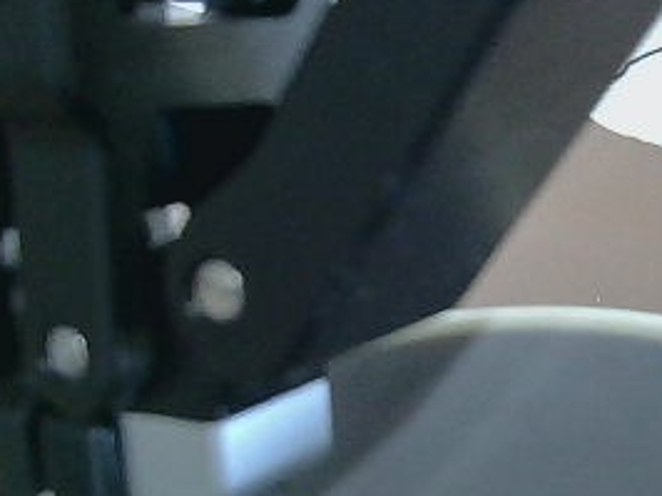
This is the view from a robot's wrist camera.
Question: Is the point at [88, 412] set back farther from the camera than the point at [424, 385]? Reply YES or NO.
Answer: NO

Question: I want to know how far the point at [511, 163] is from the camera. Answer in cm.
Answer: 9.9 cm

Question: How far apart are the point at [55, 23] and the point at [93, 168] in real space, point to point? Answer in cm.
Answer: 1.3 cm

Question: dist the point at [424, 385] to the point at [88, 412]? Answer in cm.
Answer: 4.2 cm

Question: Say whether the point at [466, 432] sits closer to the lens than the point at [55, 23] does. Reply YES or NO.
Answer: NO

Question: How far off is the point at [23, 21] from whoever took this picture? Answer in cm.
Answer: 10.3 cm

Question: What's the camera's distance to the point at [93, 168]? Answer in cm.
Answer: 10.8 cm

Question: Estimate the real-world distance between the point at [466, 432] and the point at [511, 163]. Answer in cm.
Answer: 5.1 cm

